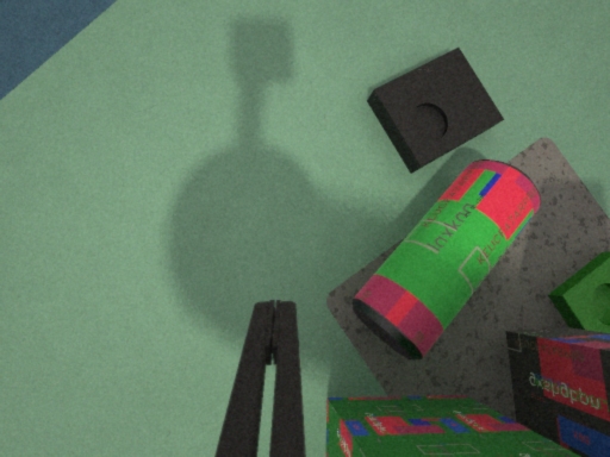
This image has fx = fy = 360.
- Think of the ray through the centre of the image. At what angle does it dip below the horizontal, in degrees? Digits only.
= 78
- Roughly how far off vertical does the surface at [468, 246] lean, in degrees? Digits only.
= 85
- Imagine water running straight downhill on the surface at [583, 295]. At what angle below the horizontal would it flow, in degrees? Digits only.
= 0
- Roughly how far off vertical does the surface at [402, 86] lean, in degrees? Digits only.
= 90
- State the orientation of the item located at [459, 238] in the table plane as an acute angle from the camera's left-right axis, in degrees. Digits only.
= 47
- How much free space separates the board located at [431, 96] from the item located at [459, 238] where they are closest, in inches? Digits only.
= 0.6
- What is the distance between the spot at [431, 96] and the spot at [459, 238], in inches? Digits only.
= 4.5
